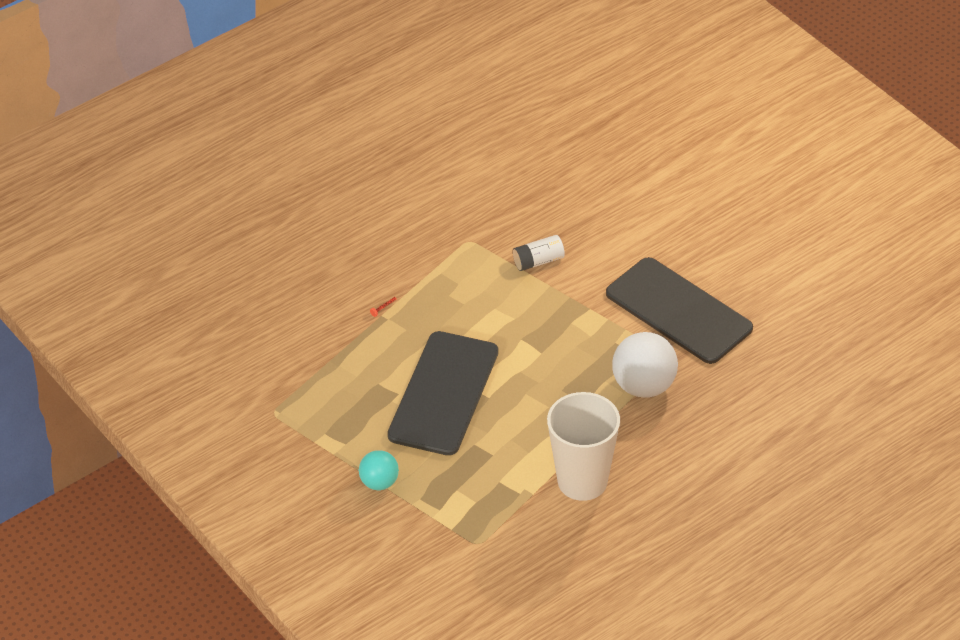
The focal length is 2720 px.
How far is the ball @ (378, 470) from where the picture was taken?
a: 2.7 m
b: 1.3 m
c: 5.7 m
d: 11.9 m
a: 2.7 m
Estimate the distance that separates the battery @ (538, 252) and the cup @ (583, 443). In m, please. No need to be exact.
0.3 m
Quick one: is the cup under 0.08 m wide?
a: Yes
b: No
a: Yes
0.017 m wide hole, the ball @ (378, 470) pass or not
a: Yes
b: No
b: No
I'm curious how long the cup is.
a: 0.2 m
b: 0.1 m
b: 0.1 m
